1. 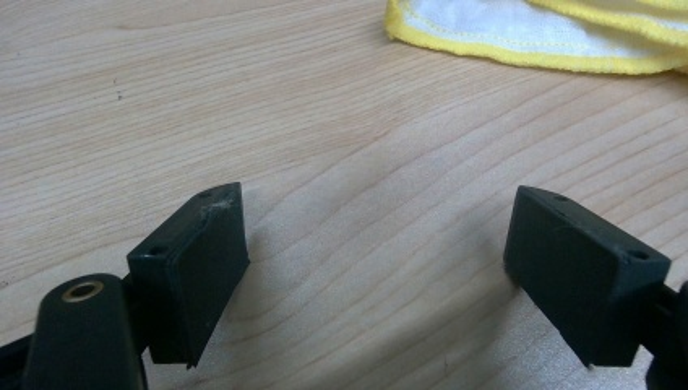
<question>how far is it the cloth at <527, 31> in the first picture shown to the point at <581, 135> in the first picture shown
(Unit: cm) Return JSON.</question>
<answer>{"result_cm": 5.3}</answer>
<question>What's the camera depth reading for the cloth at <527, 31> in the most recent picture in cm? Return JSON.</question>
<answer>{"result_cm": 14.6}</answer>
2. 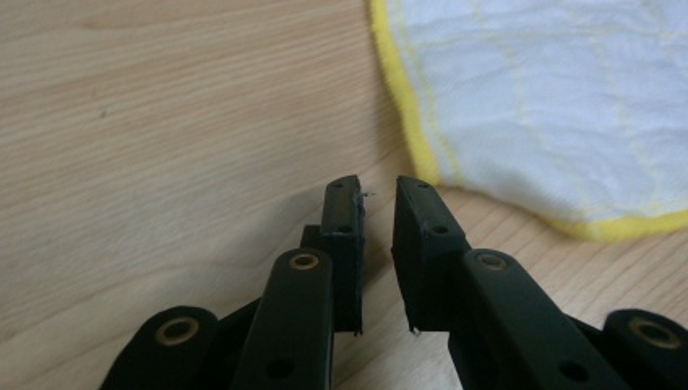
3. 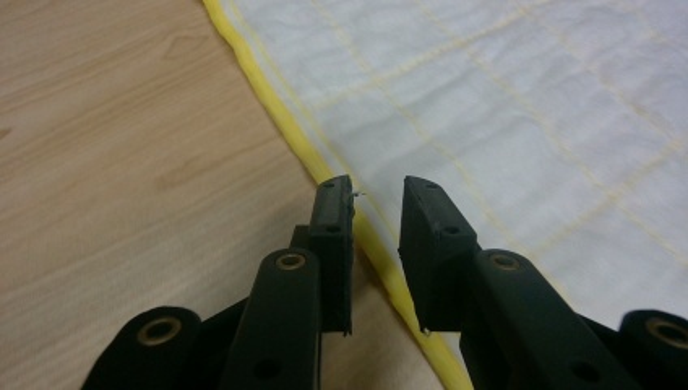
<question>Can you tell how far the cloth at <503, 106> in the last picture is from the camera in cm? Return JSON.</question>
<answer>{"result_cm": 15.4}</answer>
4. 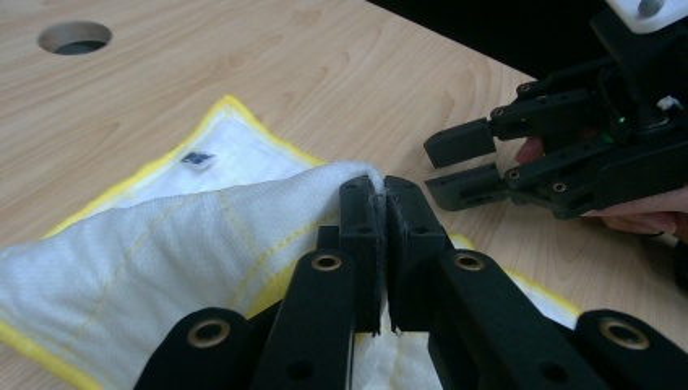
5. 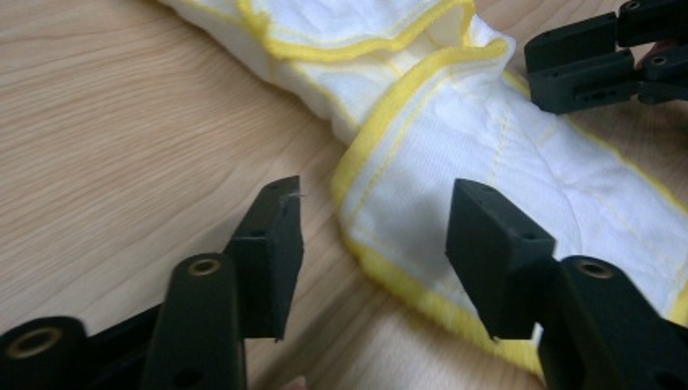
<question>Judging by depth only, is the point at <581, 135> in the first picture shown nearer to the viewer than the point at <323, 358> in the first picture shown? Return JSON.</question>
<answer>{"result": false}</answer>
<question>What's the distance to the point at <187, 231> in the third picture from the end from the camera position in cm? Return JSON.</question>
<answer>{"result_cm": 12.2}</answer>
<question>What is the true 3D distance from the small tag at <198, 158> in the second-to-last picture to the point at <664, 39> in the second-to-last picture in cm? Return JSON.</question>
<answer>{"result_cm": 23.8}</answer>
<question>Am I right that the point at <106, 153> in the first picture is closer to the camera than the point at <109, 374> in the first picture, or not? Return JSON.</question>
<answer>{"result": false}</answer>
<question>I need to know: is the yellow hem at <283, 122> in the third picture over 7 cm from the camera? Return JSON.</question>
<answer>{"result": true}</answer>
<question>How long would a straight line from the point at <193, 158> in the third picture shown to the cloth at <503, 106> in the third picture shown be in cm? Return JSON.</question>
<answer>{"result_cm": 13.1}</answer>
